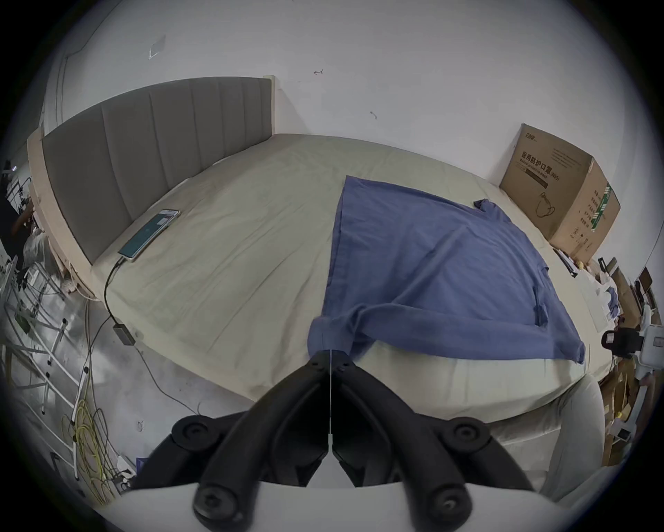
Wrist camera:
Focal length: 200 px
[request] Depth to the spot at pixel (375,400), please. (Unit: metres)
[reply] It's about 0.065 metres away.
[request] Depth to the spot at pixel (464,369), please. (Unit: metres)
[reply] It's about 0.189 metres away.
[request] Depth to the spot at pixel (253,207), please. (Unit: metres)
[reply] It's about 0.374 metres away.
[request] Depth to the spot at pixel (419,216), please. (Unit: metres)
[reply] It's about 0.399 metres away.
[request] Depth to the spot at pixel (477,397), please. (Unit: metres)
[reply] It's about 0.157 metres away.
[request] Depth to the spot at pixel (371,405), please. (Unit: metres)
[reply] It's about 0.063 metres away.
